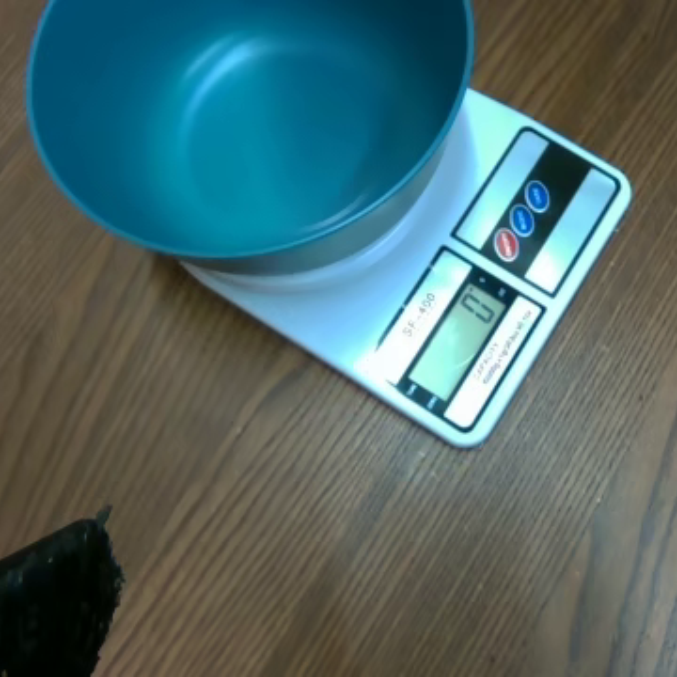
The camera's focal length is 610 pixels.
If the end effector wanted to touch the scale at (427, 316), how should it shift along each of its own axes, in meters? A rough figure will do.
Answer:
In the end effector's own frame, reaching the scale at (427, 316) takes a move of 0.01m right, 0.04m down and 0.18m forward.
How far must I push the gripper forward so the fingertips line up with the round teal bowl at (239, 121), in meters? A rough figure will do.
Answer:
0.23m forward.
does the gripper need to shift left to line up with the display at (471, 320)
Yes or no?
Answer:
no
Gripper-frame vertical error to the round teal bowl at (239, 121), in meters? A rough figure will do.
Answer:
Go 0.04m up.
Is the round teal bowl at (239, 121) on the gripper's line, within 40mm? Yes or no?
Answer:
no
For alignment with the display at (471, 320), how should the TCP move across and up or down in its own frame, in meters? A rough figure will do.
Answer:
It's 0.03m right and 0.04m down in the gripper's frame.
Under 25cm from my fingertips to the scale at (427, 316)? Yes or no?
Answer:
yes
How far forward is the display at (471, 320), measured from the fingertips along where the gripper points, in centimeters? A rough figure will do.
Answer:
Still 18cm.
